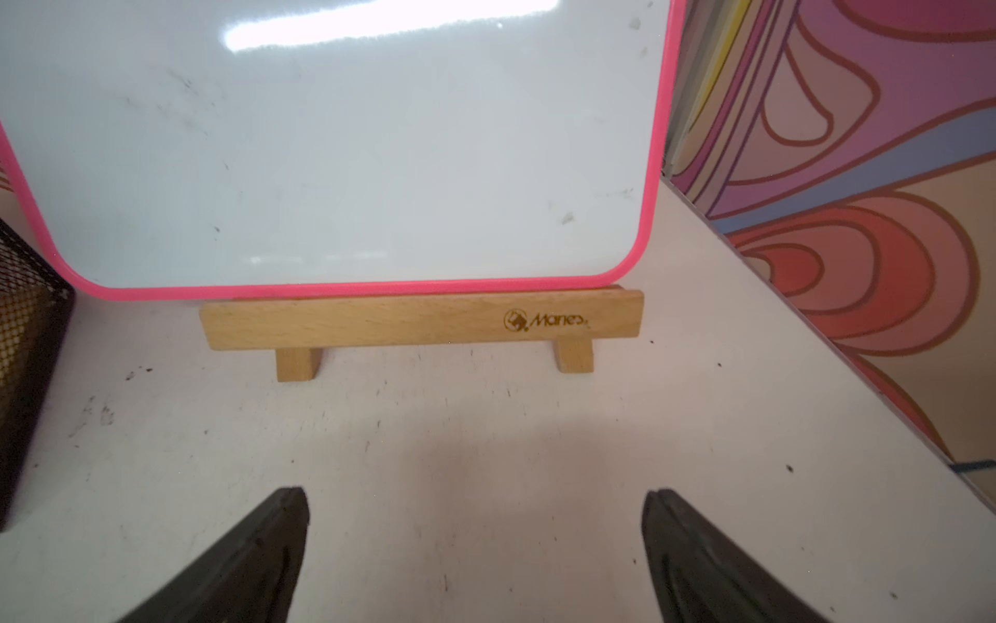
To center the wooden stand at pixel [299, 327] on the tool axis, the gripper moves nine centimetres to the left and one centimetre up.
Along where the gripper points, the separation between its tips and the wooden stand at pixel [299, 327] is eight centimetres.
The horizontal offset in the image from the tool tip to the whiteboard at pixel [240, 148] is eleven centimetres to the left.
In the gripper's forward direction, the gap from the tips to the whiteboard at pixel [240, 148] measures ten centimetres.
